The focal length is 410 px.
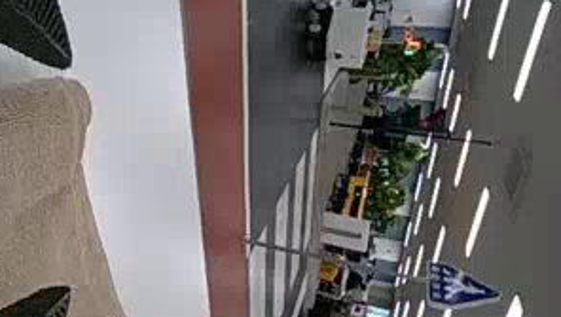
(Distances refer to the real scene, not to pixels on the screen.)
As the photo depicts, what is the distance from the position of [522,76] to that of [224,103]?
4589mm

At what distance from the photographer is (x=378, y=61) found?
8.598 metres

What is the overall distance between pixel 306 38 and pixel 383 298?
834.3 centimetres

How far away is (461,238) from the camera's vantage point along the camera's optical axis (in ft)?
24.293

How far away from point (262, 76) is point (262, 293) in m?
2.438

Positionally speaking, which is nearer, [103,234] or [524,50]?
[103,234]

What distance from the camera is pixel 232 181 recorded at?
10.800 feet

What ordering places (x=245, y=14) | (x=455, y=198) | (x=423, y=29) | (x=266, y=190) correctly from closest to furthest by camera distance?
(x=245, y=14) < (x=266, y=190) < (x=455, y=198) < (x=423, y=29)

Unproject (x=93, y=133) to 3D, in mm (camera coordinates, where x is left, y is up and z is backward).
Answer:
(168, 22, -354)

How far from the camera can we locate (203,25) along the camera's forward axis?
8.041 ft

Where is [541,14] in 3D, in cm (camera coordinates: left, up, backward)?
(-320.3, 177.9, -550.3)

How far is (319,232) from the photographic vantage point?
7889 mm

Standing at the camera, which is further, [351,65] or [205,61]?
[351,65]

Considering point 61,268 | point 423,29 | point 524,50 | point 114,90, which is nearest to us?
point 61,268

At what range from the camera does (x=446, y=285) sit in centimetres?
312.2

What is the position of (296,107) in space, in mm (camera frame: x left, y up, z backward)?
(-180, 622, -5114)

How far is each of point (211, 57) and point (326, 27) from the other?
270.7cm

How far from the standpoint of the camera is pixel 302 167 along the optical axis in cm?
581.3

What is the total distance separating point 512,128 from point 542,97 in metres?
0.902

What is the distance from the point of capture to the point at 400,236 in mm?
12348

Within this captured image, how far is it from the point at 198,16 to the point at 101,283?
222.8cm

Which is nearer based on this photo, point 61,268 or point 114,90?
point 61,268

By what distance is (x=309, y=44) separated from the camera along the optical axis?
17.257 ft
